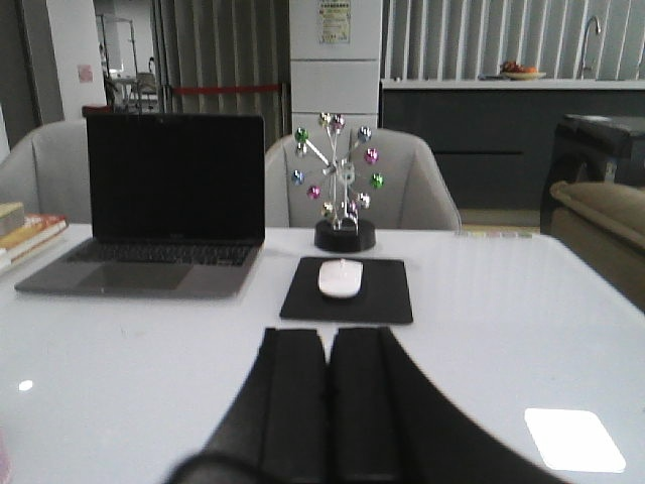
Report the depth value at the point at (186, 271). In mm, please. Answer: 705
What distance separates the point at (371, 71) from the camera (mm)? Answer: 2979
Looking at this photo, what's the depth of the point at (40, 189) (mm)? Answer: 1175
Need to know the nearer one: the point at (256, 226) or the point at (517, 470). Answer: point at (517, 470)
What's the depth to the point at (640, 153) (mm)? Answer: 1550
